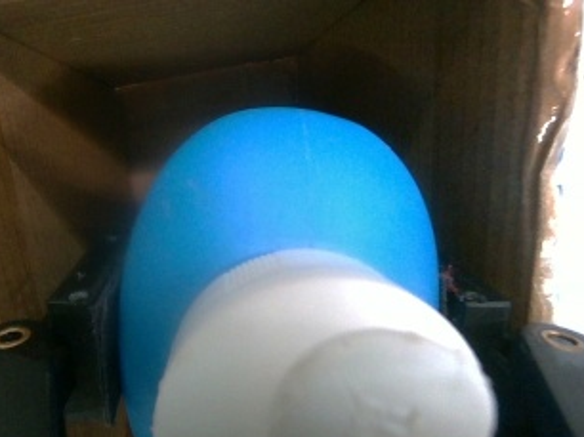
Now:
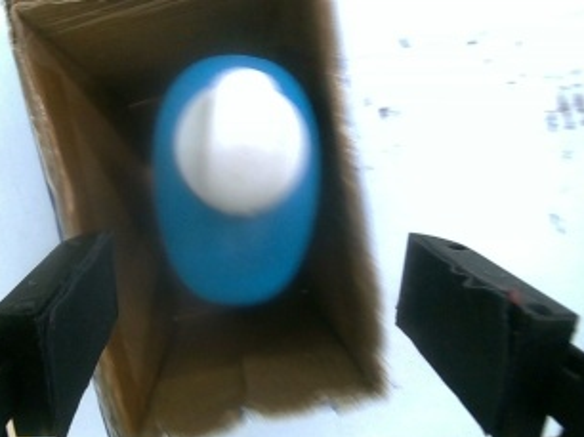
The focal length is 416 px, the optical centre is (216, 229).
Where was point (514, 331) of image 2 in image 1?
on the gripper
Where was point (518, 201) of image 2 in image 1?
[583, 255]
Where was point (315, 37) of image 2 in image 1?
[508, 86]
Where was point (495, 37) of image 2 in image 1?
out of view
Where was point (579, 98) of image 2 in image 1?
out of view
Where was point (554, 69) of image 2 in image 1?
out of view
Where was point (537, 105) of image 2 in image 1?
out of view
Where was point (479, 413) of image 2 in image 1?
on the gripper
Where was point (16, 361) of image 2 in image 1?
on the gripper
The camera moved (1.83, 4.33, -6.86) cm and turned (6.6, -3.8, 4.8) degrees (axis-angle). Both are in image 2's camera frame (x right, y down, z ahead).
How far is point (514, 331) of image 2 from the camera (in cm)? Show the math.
Match in image 1: it moves with the camera, so can't triangulate
Depth ~ 6.6 cm
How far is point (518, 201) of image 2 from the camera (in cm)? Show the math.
Match in image 1: (583, 255)
Lens distortion: small
With the camera's turn undone = (583, 255) rotated by (-6.6, 3.8, -4.8) degrees = (642, 272)
Disparity in x = 642 - 518 = 124 px
Pixels from centre = 642 - 216 = 426 px
Depth = (focal length * move right - pixels from centre * move ahead) / disparity = (416 * 1.83 - 426 * (-6.86)) / 124 = (761.28 - (-2922.36)) / 124 = 3683.64 / 124 = 29.7 cm
